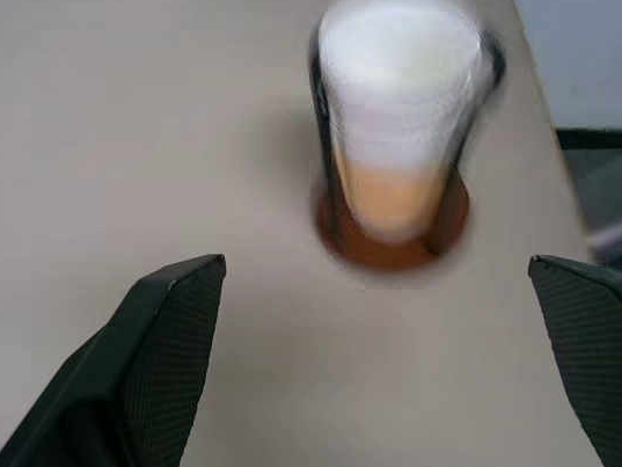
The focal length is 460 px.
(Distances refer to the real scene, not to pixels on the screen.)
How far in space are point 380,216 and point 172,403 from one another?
0.201m

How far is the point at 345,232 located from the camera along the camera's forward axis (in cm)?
30.0

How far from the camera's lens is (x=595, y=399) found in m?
0.076

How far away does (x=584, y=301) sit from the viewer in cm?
8.0

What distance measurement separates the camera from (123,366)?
0.061m

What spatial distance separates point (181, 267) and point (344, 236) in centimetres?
21.3

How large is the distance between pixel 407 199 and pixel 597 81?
871mm

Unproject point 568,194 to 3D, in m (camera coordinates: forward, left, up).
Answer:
(0.304, -0.176, 0.027)

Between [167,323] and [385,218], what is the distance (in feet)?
0.658

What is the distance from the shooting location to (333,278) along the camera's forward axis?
290mm

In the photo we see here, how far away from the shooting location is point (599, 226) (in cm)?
45.2

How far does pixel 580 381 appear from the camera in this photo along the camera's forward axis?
0.267ft

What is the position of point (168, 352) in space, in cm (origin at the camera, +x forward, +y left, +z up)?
(7.1, 2.2, -1.9)

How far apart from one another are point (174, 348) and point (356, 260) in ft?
0.729

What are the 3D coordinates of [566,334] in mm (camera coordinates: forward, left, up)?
(87, -50, -20)

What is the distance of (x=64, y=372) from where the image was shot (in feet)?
0.206

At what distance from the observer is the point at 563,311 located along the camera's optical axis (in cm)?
8.8
